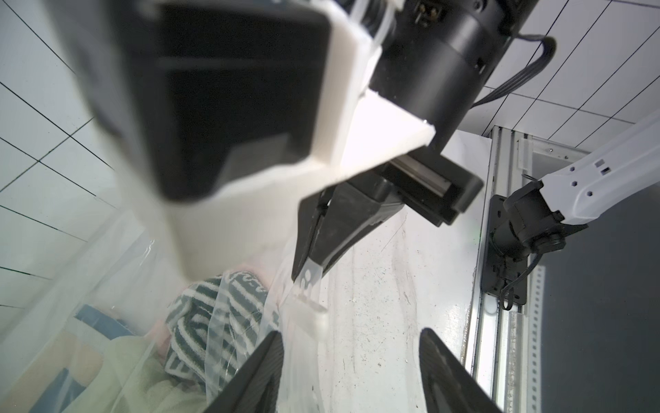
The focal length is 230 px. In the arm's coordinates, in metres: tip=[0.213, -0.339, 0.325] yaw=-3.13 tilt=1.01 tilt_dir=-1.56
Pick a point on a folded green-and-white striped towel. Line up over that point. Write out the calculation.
Folded green-and-white striped towel: at (214, 307)
Spot straight below the gripper: (340, 350)
Gap right in the picture ≈ -0.206 m
Gap up in the picture ≈ 0.057 m
Picture right, in the arm's axes = (cos(yaw), sin(yaw)) = (cos(-3.13), sin(-3.13)) = (-1.000, -0.012)
Picture up, in the arm's axes = (-sin(yaw), cos(yaw)) = (0.012, -1.000)
Move = gap right · picture right + gap up · picture up = -0.206 · (-1.000, -0.012) + 0.057 · (0.012, -1.000) = (0.207, -0.055) m
Goal = tip + move = (0.213, -0.339) + (0.207, -0.055) = (0.420, -0.394) m
Length of the move = √(0.207² + (-0.055)²) = 0.214 m
Lined up before the move (within 0.02 m)? 0.214 ≥ 0.02, so no
